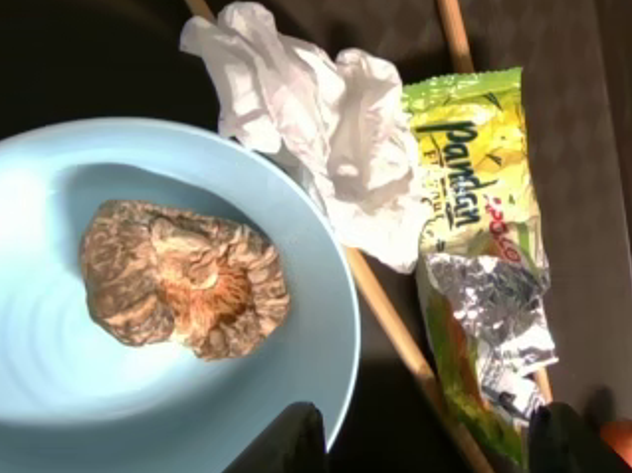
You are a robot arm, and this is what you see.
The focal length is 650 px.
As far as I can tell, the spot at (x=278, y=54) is 6.4 inches from the camera.
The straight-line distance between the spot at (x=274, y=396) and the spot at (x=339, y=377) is 1.1 inches.
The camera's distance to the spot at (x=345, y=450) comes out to 9.7 inches.
